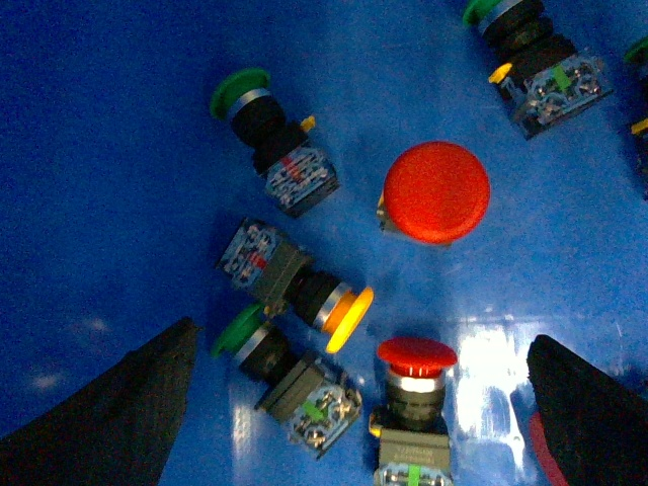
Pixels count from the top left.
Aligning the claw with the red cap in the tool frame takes 3.0 centimeters to the right and 1.5 centimeters up.
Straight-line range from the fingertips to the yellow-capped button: 8.4 centimeters.
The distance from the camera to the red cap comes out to 14.1 centimeters.
